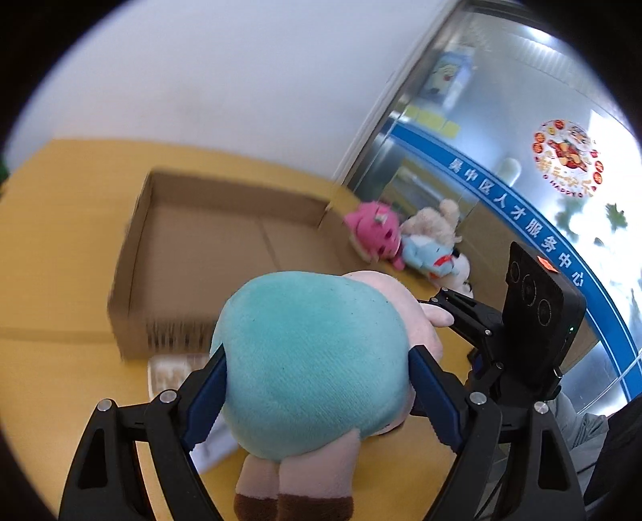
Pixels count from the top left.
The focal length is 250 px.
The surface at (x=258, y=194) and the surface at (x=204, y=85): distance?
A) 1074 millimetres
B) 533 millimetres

B

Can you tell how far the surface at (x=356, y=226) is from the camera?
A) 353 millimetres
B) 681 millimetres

B

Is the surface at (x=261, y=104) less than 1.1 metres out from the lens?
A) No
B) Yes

B

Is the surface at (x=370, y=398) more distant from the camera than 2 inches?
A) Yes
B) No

A

